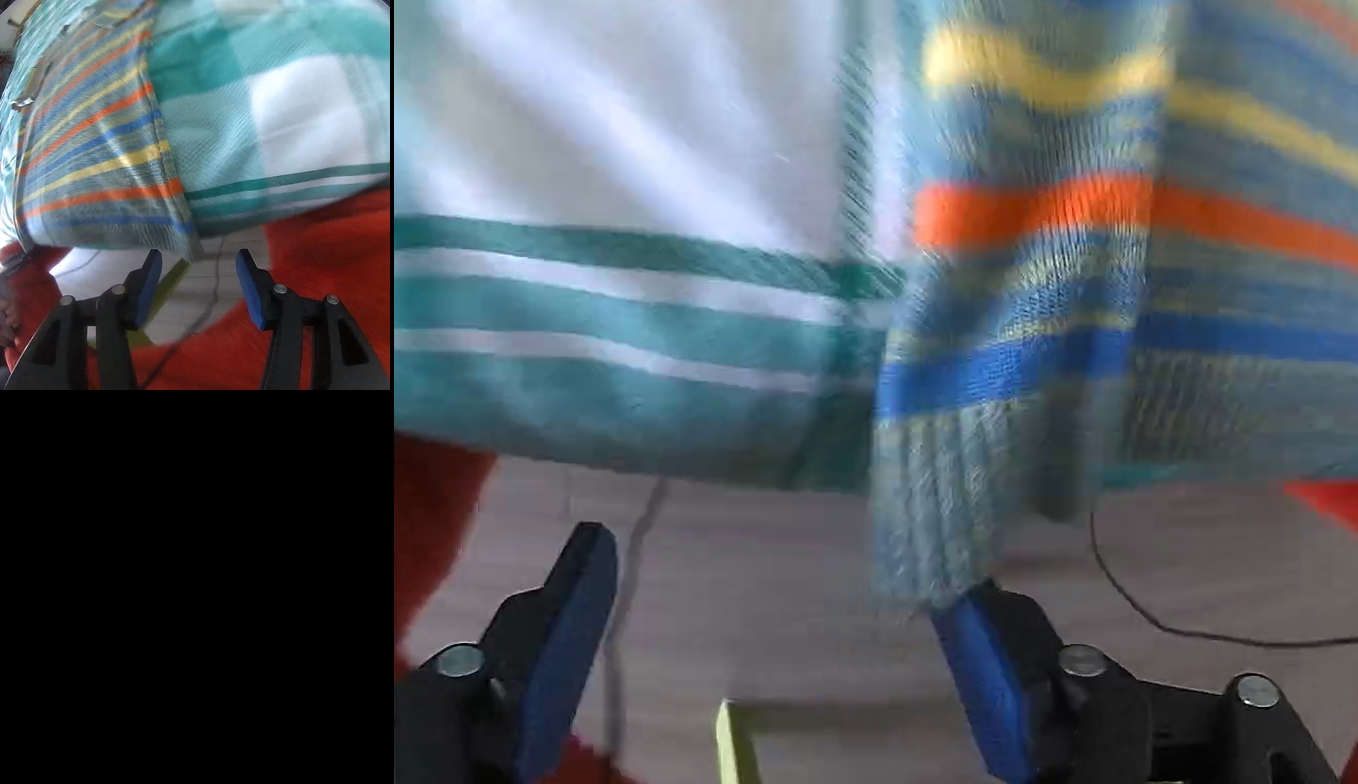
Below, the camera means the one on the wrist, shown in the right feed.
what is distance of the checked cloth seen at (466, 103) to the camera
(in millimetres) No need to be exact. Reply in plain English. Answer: Around 85 mm.
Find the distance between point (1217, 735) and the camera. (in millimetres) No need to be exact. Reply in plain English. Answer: Point (1217, 735) sits about 73 mm away.
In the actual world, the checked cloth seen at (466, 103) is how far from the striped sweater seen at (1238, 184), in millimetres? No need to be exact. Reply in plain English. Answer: ~158 mm
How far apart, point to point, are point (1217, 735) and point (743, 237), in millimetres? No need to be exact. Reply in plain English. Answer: Around 108 mm, point to point.
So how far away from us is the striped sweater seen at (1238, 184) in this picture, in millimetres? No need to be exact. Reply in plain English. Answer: Depth: 121 mm.
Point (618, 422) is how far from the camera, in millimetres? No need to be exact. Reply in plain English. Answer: Depth: 116 mm.
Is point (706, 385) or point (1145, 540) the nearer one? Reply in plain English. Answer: Point (706, 385) is in front.
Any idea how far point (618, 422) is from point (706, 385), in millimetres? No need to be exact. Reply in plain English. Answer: Around 21 mm, point to point.
